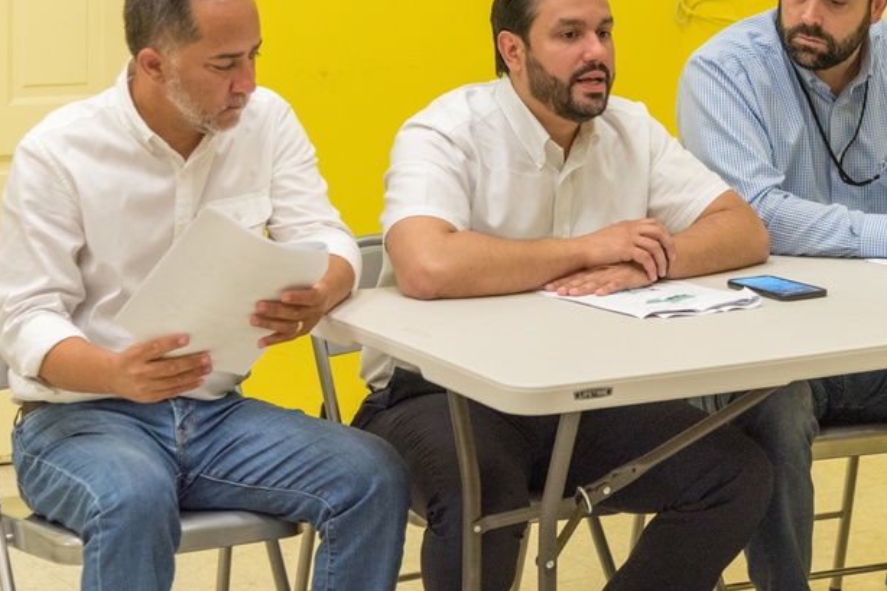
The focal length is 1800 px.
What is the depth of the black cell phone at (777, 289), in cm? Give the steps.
Opposite edges: (732, 278), (817, 298)
Real size across the view ≈ 13.3 cm
Size in pixels = √((817 − 732)² + (298 − 278)²) = 87 px
Distance from the camera = focal length × real size / size in pixels = 1800 × 13.3 / 87 = 275.2 cm
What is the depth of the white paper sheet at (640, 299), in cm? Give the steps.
Opposite edges: (562, 300), (751, 291)
Real size across the view ≈ 27.9 cm
Size in pixels = √((751 − 562)² + (300 − 291)²) = 189 px
Distance from the camera = focal length × real size / size in pixels = 1800 × 27.9 / 189 = 265.7 cm
